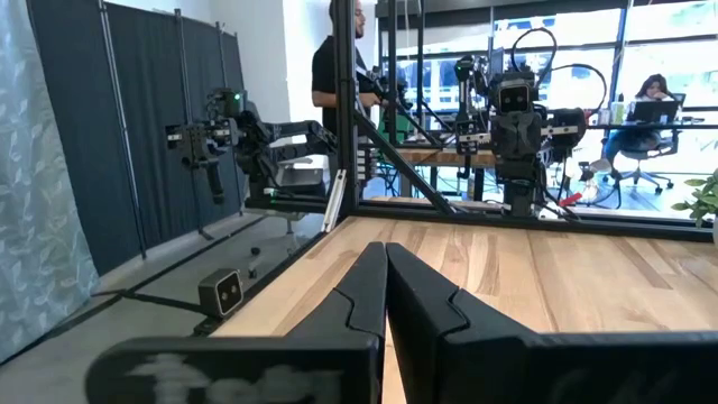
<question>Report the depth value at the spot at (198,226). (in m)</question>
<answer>3.03</answer>
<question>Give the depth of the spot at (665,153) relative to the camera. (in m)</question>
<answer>3.42</answer>
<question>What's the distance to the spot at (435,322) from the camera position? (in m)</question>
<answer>0.06</answer>
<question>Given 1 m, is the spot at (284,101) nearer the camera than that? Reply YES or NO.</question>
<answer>NO</answer>
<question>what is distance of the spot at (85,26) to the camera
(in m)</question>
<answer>2.14</answer>
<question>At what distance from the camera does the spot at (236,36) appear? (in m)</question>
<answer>3.37</answer>
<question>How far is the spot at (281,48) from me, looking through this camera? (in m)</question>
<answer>3.32</answer>
